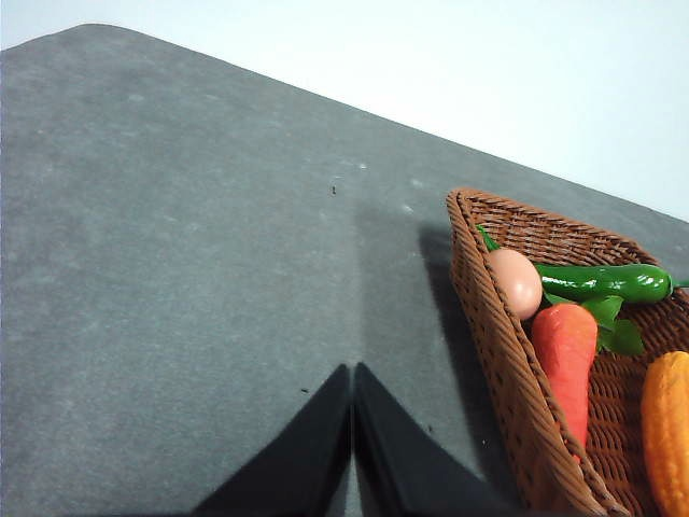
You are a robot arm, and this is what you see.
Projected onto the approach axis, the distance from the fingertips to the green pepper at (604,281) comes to 0.255 m.
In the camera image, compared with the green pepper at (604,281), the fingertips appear lower.
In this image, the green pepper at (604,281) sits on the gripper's right.
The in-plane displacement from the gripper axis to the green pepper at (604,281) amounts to 0.199 m to the right and 0.082 m down.
